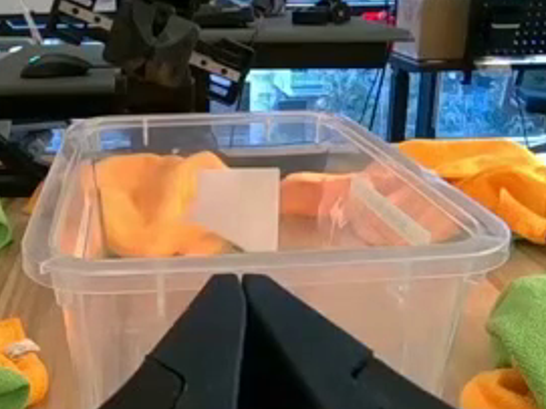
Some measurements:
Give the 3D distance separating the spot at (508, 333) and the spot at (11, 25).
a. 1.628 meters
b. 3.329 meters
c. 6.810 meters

b. 3.329 meters

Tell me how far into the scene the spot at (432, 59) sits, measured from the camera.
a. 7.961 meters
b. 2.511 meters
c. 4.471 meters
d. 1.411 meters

b. 2.511 meters

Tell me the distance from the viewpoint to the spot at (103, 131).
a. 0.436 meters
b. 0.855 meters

a. 0.436 meters

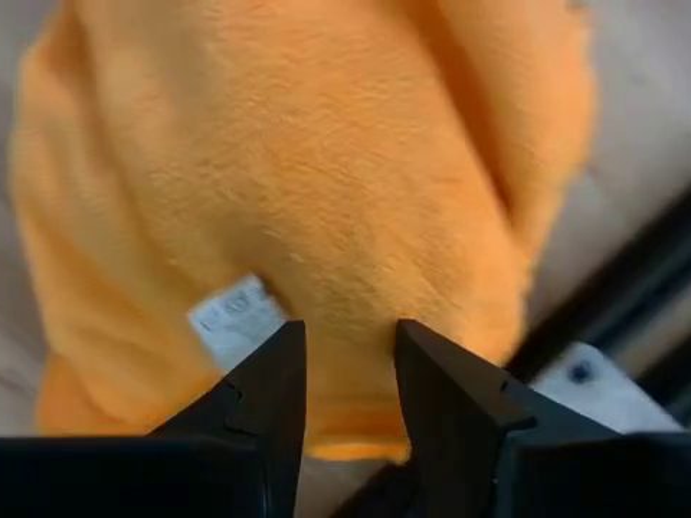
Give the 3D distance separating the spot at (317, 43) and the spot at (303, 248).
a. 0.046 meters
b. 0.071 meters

a. 0.046 meters

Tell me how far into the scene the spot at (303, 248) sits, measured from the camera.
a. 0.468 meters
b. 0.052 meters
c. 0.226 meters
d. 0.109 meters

d. 0.109 meters

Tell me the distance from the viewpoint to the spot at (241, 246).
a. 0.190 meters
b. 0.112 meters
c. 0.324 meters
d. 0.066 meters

b. 0.112 meters

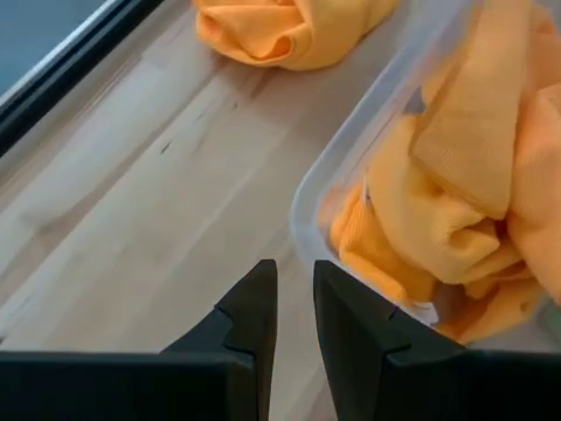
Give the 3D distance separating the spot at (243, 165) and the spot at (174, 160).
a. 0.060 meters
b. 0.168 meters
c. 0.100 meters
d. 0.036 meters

a. 0.060 meters

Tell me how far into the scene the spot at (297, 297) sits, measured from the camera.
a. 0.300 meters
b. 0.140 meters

a. 0.300 meters

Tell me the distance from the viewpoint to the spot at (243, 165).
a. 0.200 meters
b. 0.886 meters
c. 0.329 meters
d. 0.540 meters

c. 0.329 meters

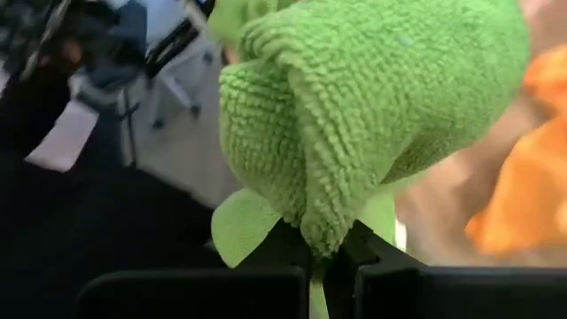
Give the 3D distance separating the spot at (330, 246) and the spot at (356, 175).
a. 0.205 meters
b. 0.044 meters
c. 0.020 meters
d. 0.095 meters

c. 0.020 meters

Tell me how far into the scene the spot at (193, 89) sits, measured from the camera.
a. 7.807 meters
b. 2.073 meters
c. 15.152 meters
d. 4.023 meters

b. 2.073 meters

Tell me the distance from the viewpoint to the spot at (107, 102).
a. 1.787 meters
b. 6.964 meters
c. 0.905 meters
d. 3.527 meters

a. 1.787 meters

